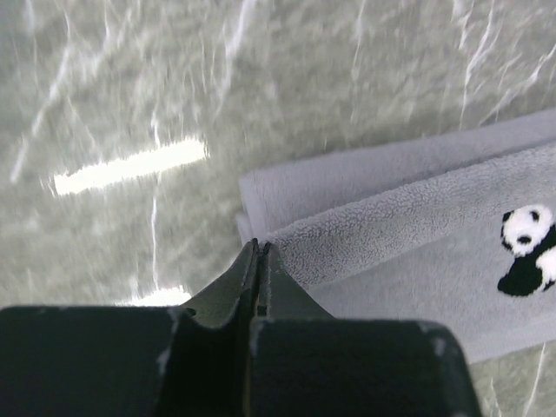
Which is closer: the spot at pixel <95, 323>, the spot at pixel <501, 125>?
The spot at pixel <95, 323>
So which is further, the spot at pixel <437, 133> or the spot at pixel <43, 130>?
The spot at pixel <437, 133>
Can you tell how far the spot at pixel <388, 315> is from the camera?
0.229 metres
Is it the case that the spot at pixel <298, 227> lies farther from the camera than the spot at pixel <274, 89>? (Y/N)
N
Could you tell me how far apart the spot at pixel <43, 130> and the spot at pixel <298, 227> really are?
0.153 metres
Please give distance of the spot at pixel <274, 89> from the spot at pixel <388, 315>.
0.165 metres
